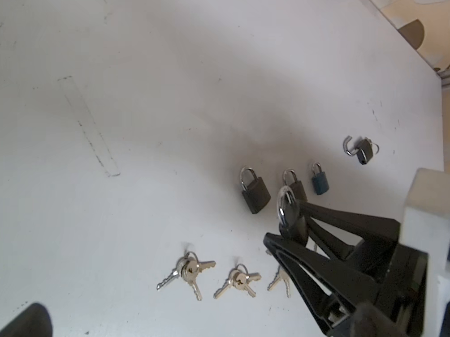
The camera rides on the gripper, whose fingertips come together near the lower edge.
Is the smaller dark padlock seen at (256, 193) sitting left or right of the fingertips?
right
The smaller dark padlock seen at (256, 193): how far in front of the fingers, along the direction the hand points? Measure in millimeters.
229
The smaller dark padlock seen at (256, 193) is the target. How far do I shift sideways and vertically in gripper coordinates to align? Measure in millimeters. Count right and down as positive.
[65, 109]
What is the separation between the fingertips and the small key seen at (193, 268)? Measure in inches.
8.5
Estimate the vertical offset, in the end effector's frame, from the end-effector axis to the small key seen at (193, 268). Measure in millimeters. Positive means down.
145
